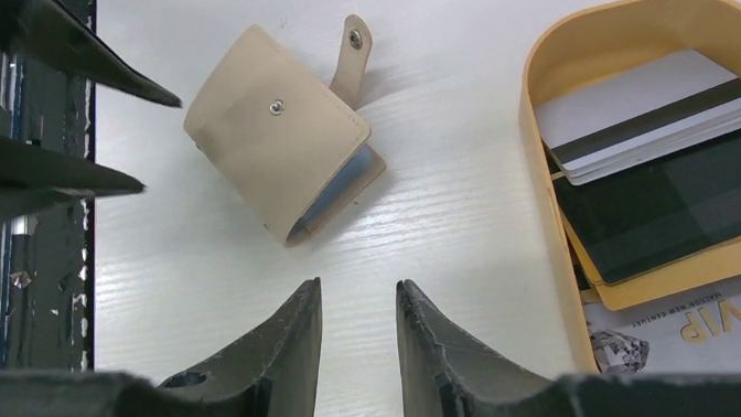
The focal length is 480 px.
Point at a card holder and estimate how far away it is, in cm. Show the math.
Location: (276, 127)
Edge pixels: (239, 37), (367, 184)
Apparent size = sqrt((367 - 239)^2 + (184 - 37)^2) = 195 px
True size: about 11.2 cm
Depth = focal length * true size / apparent size = 480 * 11.2 / 195 = 27.6 cm
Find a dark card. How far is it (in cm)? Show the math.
Location: (675, 205)
Edge pixels: (668, 156), (703, 249)
Apparent size = sqrt((703 - 668)^2 + (249 - 156)^2) = 99 px
True size: about 4.3 cm
Depth = focal length * true size / apparent size = 480 * 4.3 / 99 = 20.8 cm
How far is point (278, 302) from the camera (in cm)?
26.4
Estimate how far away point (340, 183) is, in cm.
27.2
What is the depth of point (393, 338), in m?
0.245
